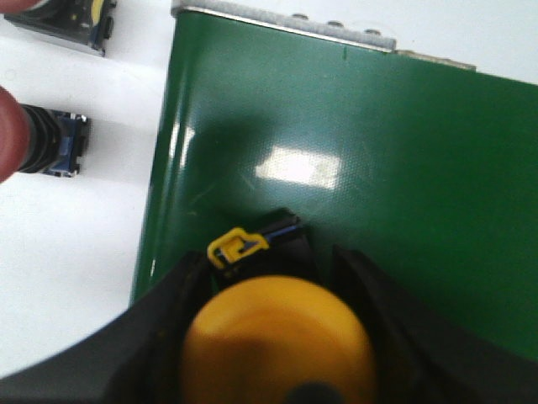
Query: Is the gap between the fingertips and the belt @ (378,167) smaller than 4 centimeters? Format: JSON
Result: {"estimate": false}
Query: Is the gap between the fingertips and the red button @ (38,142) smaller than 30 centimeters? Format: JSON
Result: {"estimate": true}
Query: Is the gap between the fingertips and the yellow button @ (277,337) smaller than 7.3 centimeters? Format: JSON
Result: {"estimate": true}
